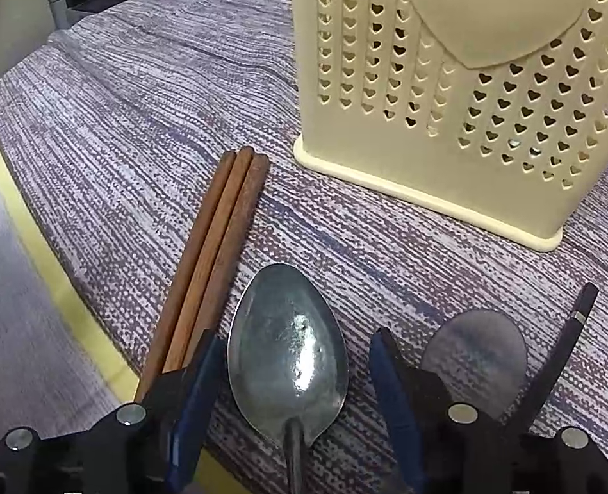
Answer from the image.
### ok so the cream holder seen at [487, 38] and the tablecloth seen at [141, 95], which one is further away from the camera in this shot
tablecloth

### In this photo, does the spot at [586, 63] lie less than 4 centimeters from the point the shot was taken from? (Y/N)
N

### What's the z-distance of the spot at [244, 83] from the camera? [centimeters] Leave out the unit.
22.0

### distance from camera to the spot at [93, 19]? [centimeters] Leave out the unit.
30.5

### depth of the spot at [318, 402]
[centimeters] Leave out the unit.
10.9

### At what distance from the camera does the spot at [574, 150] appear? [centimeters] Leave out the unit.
11.3

